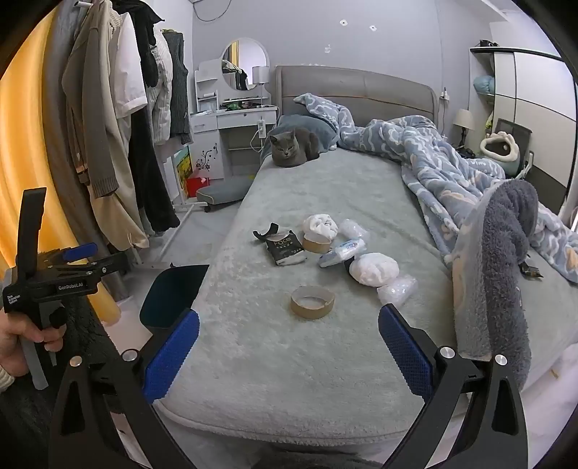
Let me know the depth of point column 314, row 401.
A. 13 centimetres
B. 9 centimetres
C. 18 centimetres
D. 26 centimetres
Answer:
C. 18 centimetres
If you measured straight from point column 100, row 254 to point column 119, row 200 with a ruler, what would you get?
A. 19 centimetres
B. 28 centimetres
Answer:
B. 28 centimetres
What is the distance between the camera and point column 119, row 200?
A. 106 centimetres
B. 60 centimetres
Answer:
B. 60 centimetres
